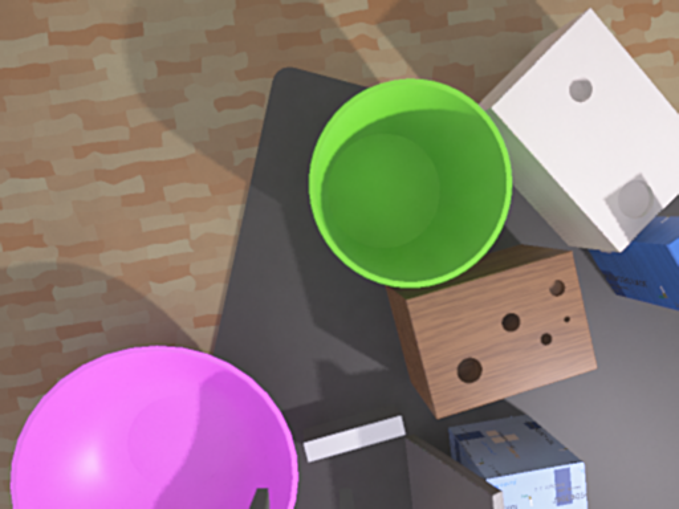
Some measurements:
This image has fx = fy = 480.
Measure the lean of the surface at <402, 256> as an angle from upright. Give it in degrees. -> about 13 deg
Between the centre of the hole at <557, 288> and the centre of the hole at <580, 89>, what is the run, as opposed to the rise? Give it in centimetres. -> about 12 centimeters
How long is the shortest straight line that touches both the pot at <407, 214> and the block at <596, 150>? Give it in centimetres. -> about 2 centimeters
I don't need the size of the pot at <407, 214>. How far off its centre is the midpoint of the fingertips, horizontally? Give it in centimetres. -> about 11 centimeters
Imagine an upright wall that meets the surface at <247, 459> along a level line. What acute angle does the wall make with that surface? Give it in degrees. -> about 54 deg
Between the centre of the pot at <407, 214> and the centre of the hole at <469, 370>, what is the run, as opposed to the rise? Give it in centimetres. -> about 12 centimeters
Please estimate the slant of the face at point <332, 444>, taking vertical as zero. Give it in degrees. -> about 90 deg
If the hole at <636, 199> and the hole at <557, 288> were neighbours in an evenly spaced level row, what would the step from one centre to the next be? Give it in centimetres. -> about 8 centimeters
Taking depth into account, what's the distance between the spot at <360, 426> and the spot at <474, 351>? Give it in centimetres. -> about 10 centimeters
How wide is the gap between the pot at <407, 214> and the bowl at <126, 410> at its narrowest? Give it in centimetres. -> about 9 centimeters
